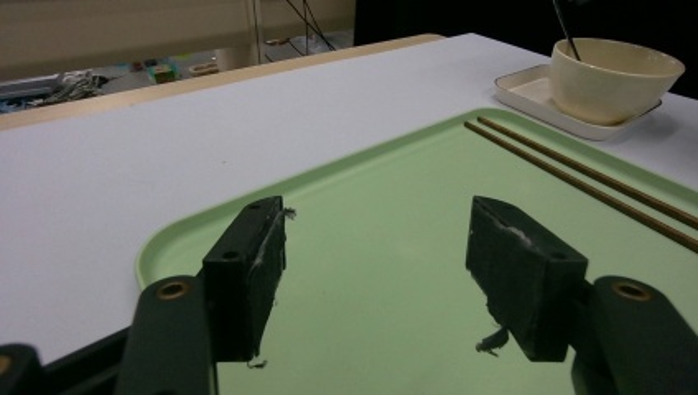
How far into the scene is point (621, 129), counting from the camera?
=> Approx. 14.1 inches
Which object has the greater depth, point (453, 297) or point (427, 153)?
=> Point (427, 153)
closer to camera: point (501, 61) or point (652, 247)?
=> Point (652, 247)
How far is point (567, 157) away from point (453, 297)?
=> Approx. 8.4 inches
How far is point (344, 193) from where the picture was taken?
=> Approx. 11.0 inches
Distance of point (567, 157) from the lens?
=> Approx. 13.2 inches
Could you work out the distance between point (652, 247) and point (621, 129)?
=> Approx. 6.3 inches
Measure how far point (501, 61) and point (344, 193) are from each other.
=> Approx. 16.7 inches
